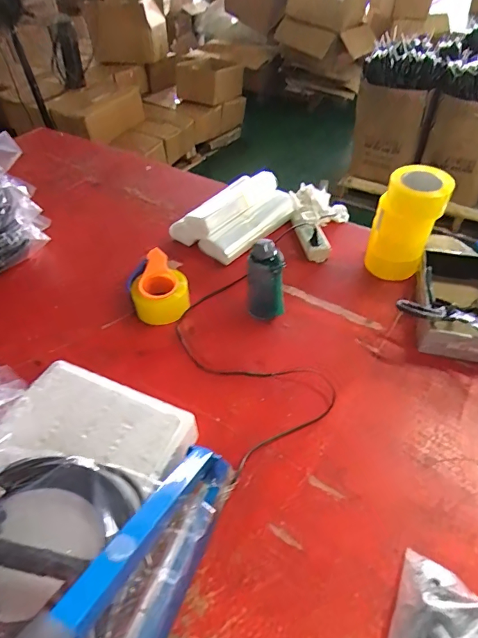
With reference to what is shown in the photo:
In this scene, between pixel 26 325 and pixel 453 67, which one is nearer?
pixel 26 325

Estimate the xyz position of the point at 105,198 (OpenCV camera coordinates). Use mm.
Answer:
(-416, -377, 1287)

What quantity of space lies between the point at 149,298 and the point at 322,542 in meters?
0.516

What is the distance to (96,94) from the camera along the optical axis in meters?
1.986

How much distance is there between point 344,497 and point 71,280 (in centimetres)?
73.0

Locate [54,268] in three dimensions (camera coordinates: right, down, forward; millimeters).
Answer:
(-450, -123, 1004)

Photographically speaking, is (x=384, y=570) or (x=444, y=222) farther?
(x=444, y=222)

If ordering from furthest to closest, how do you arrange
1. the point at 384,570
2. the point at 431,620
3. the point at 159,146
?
the point at 159,146 → the point at 384,570 → the point at 431,620

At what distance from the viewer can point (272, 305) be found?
0.798 metres

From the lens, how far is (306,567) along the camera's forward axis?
0.553 meters

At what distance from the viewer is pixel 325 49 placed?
7.461 ft

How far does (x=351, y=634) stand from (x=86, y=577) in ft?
1.127

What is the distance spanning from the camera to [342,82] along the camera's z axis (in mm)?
2517

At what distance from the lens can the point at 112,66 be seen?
1.957 metres

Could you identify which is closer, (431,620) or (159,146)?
(431,620)

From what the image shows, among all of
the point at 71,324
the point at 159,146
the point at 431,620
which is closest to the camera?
the point at 431,620

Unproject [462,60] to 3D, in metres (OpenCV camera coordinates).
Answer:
(0.881, -1.018, 1.624)

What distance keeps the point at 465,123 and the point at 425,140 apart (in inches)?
6.72

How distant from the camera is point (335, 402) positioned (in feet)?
2.315

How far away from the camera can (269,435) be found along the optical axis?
0.673 metres

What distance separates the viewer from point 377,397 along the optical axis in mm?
712

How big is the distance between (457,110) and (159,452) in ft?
5.825

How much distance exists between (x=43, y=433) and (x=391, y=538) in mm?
527
